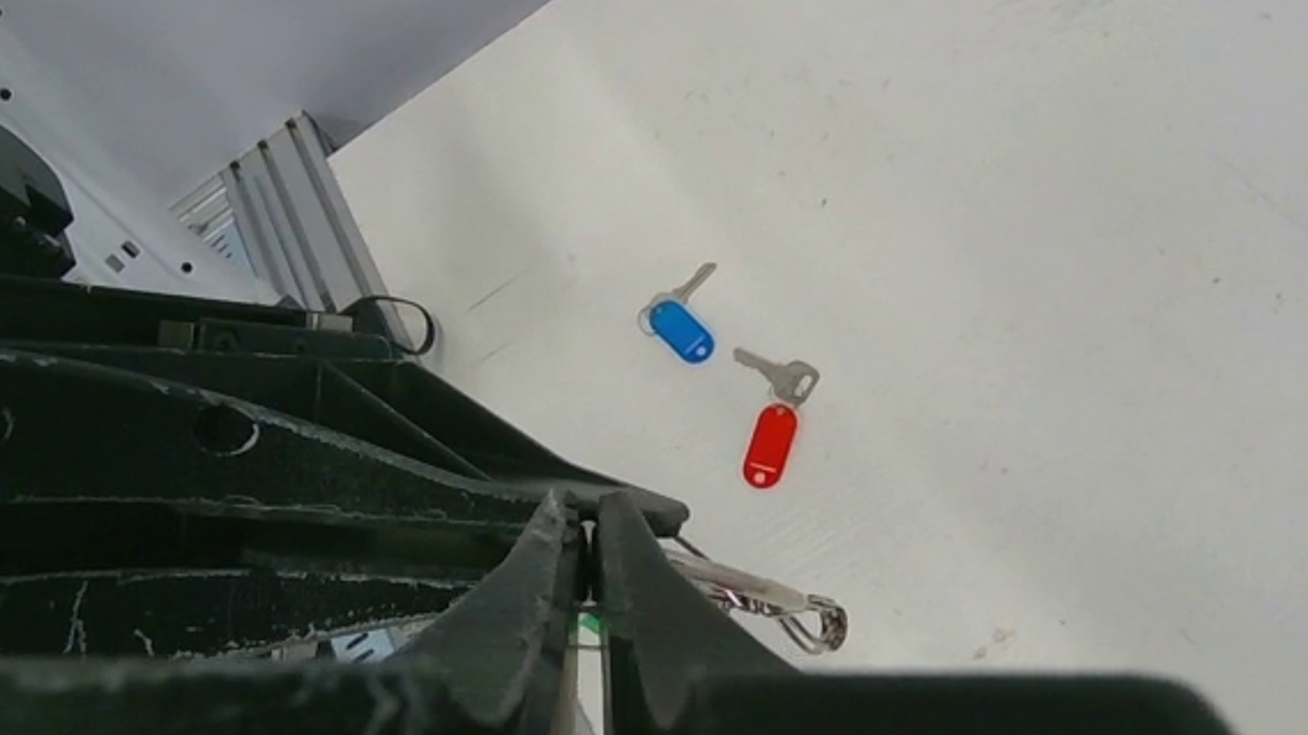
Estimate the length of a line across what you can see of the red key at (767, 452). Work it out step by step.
Physical size: about 4.9 cm
Edge pixels: (757, 487), (783, 404)
Apparent size = sqrt((783 - 757)^2 + (487 - 404)^2) = 87 px
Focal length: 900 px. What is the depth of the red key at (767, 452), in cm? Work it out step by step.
Distance = focal length * physical size / apparent size = 900 * 4.9 / 87 = 50.7 cm
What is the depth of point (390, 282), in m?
0.644
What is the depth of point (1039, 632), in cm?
42.2
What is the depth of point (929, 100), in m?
0.547
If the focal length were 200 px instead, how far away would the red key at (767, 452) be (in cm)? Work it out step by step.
Distance = focal length * physical size / apparent size = 200 * 4.9 / 87 = 11.3 cm
